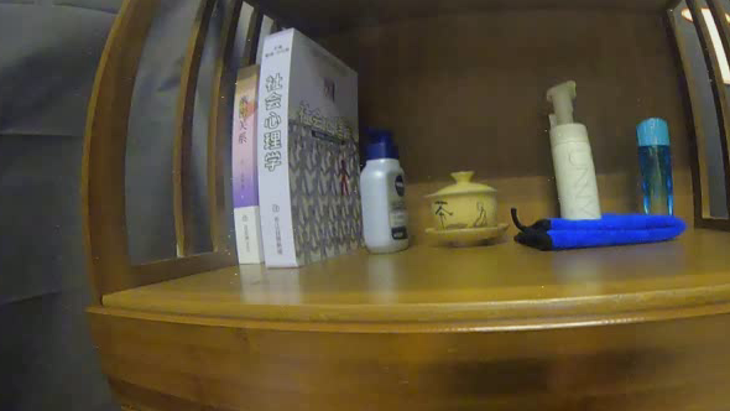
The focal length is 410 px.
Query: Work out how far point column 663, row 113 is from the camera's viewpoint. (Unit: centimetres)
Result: 40.9 cm.
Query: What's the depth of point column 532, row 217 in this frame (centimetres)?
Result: I'd say 46.0 cm.
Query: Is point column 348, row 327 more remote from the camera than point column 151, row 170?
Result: No
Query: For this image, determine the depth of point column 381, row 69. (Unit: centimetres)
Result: Its depth is about 54.1 cm.
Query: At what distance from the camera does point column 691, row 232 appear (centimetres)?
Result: It's about 32.9 cm away.
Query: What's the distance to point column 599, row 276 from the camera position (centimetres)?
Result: Looks like 17.8 cm.
